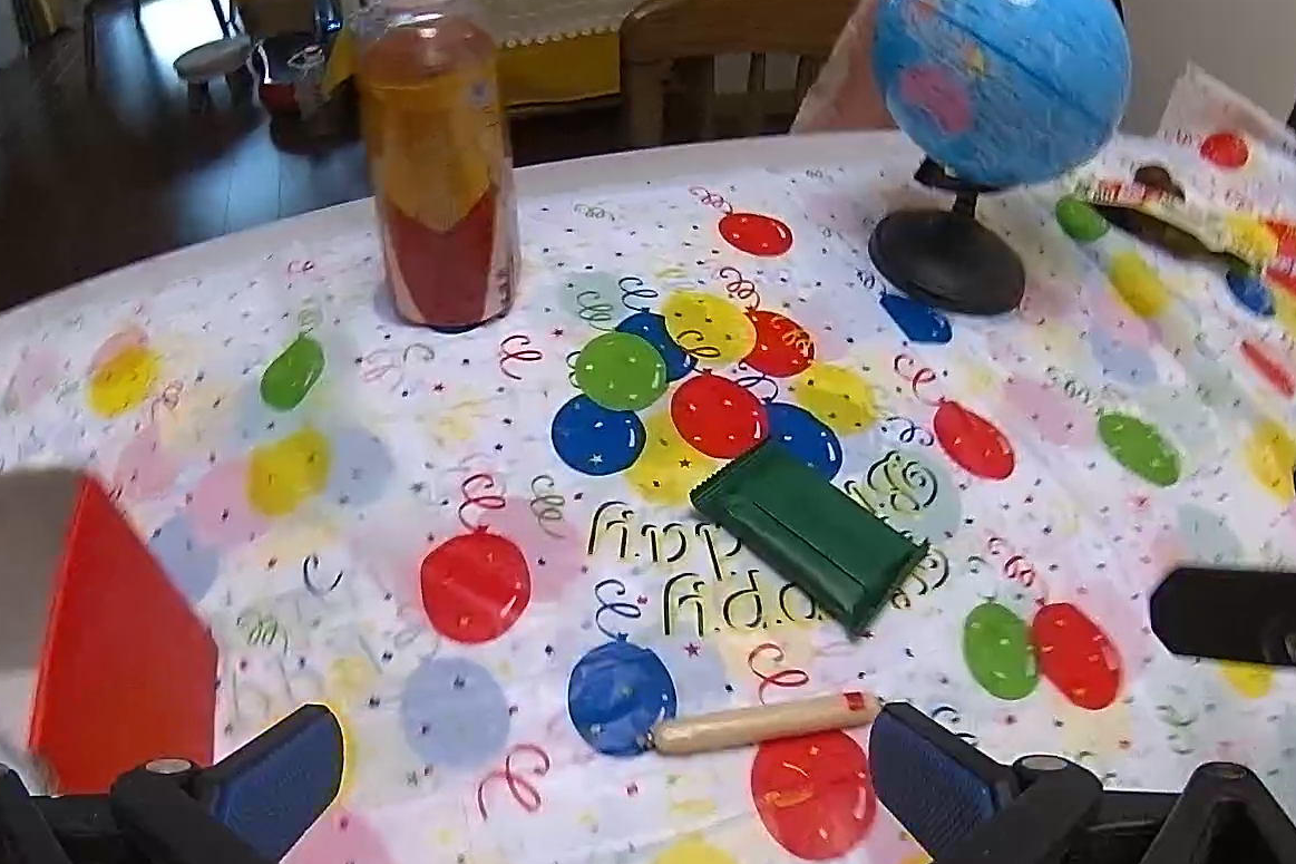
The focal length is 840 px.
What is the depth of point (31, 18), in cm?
299.9
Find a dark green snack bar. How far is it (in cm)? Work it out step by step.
Position in the image: (806, 541)
Edge pixels: (723, 467), (893, 596)
Size in pixels = √((893 − 723)² + (596 − 467)²) = 213 px
Real size ≈ 8.7 cm
Distance = focal length × real size ÷ size in pixels = 840 × 8.7 ÷ 213 = 34.3 cm
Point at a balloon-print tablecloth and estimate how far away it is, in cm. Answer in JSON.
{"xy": [392, 463], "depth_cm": 35.6}
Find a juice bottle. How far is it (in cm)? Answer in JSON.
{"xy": [437, 151], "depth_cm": 33.2}
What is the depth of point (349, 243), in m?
0.461
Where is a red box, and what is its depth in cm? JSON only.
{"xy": [114, 652], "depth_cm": 21.3}
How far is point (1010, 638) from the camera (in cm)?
29.9
